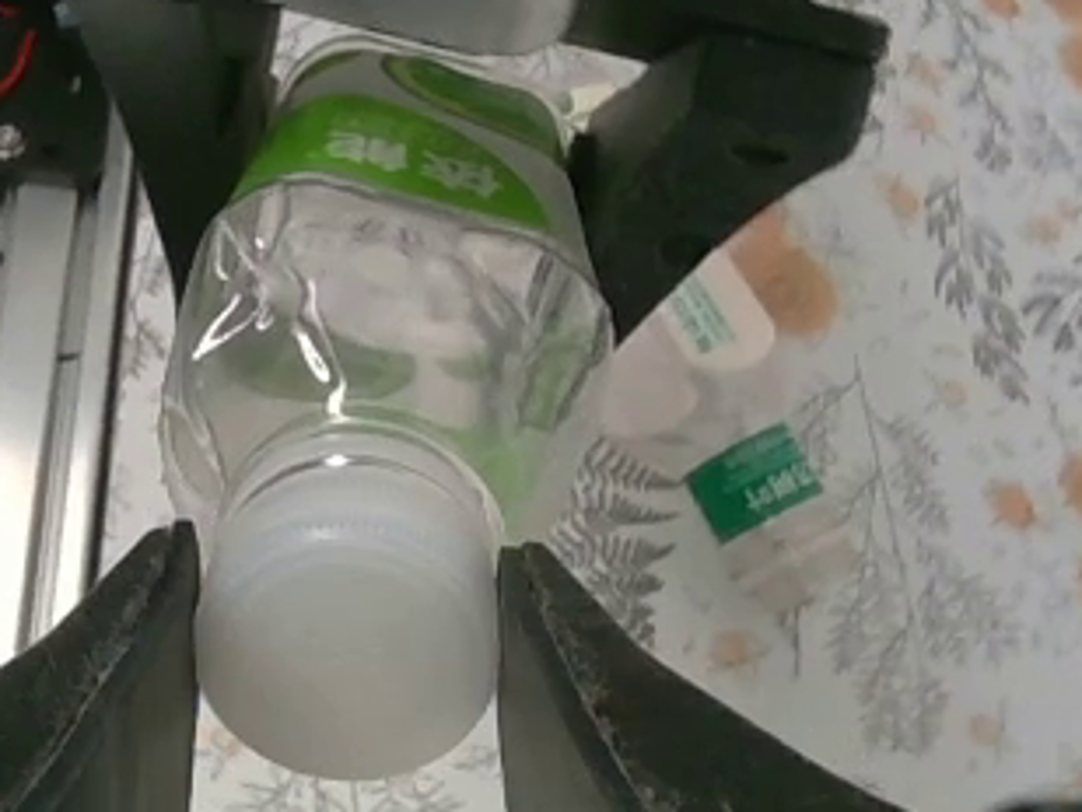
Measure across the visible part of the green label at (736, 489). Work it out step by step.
Physical size: about 4.1 cm
Opposite edges: (699, 510), (807, 452)
Apparent size = sqrt((807 - 699)^2 + (510 - 452)^2) = 123 px
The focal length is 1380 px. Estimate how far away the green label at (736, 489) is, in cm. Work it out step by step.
Depth = focal length * physical size / apparent size = 1380 * 4.1 / 123 = 46.0 cm
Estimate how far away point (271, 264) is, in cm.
17.5
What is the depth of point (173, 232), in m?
0.228
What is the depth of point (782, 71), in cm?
16.9
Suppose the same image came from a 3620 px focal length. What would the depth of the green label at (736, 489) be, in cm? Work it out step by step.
Depth = focal length * physical size / apparent size = 3620 * 4.1 / 123 = 120.7 cm
